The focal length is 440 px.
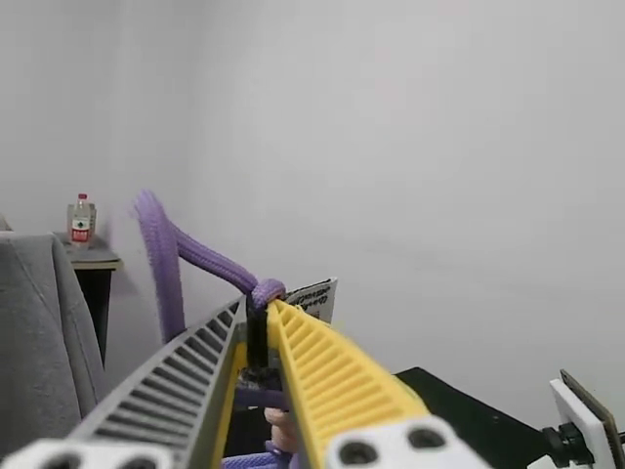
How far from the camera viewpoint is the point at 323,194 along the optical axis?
3.476 ft

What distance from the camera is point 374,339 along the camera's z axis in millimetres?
943

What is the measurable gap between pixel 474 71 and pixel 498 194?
225mm

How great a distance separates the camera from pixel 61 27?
1692 mm

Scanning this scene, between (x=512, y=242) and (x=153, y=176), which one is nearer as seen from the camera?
(x=512, y=242)

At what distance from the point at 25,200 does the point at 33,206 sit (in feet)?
0.12

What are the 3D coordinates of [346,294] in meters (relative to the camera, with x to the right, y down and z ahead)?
(0.107, 0.147, 1.005)

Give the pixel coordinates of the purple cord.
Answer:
(186,256)

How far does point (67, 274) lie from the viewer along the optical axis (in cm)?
67.2

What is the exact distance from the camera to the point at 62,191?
180.9cm

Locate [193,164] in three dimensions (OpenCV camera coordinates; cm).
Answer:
(-35.7, -22.2, 149.4)

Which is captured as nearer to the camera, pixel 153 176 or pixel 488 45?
pixel 488 45

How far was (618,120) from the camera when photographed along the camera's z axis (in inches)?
24.22

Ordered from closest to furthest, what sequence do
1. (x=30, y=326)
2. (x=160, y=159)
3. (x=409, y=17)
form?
(x=30, y=326), (x=409, y=17), (x=160, y=159)

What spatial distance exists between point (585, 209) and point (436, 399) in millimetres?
386

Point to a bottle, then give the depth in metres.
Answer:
(80, 218), 1.823 metres

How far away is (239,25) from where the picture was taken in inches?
51.30

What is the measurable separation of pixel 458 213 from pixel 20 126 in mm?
1665

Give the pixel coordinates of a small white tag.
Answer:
[313, 295]

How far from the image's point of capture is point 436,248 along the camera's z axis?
2.716 feet
